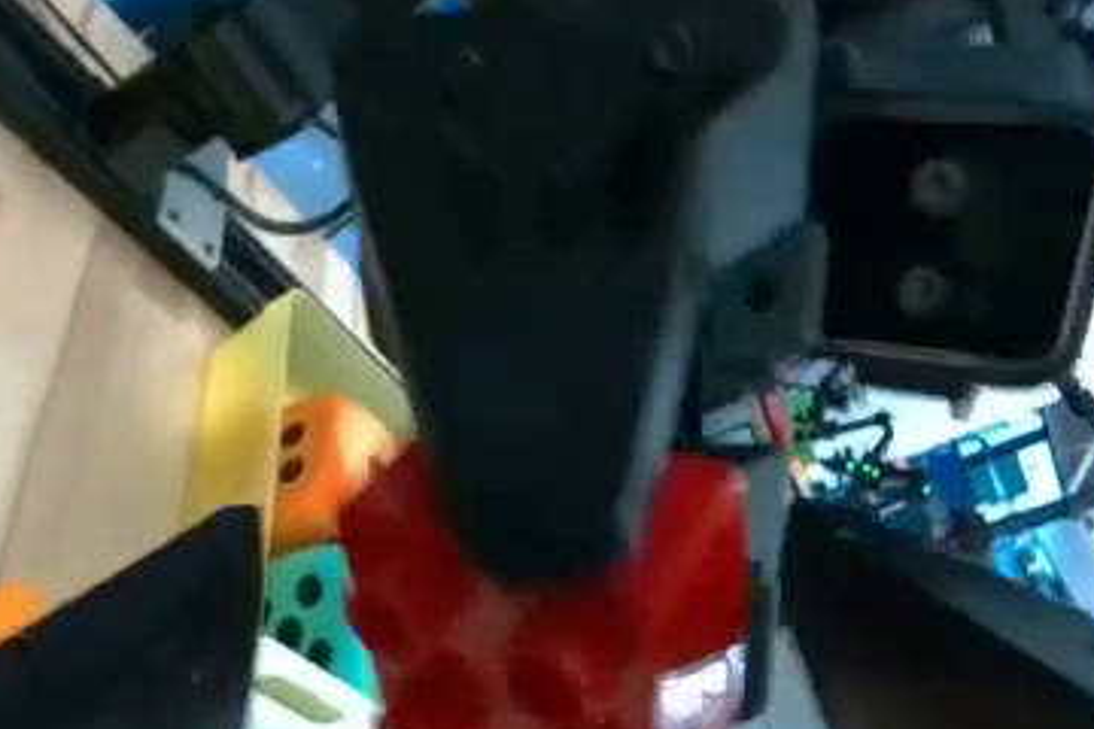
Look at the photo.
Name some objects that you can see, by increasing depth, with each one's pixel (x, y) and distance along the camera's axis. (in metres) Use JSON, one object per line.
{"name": "blue toy", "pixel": [305, 593], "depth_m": 0.485}
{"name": "orange dice", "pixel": [329, 444], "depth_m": 0.528}
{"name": "yellow box", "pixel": [293, 347], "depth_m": 0.593}

